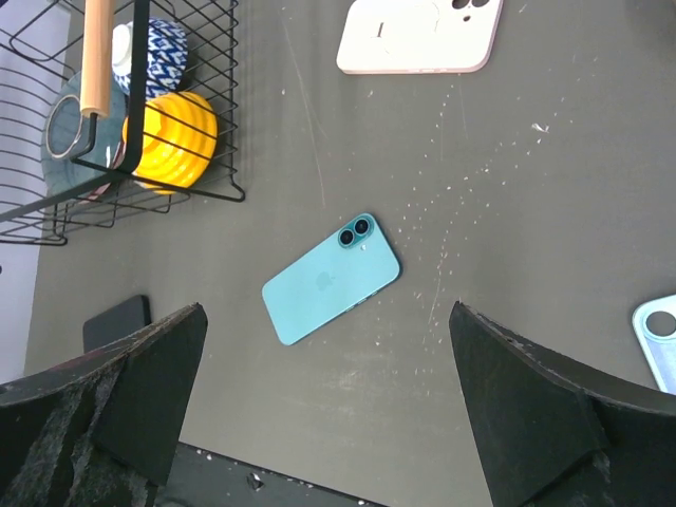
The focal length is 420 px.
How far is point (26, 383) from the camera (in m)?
0.079
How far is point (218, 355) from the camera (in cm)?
46.3
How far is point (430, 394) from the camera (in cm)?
33.8
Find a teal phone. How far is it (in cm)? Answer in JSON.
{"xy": [353, 263], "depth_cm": 38.4}
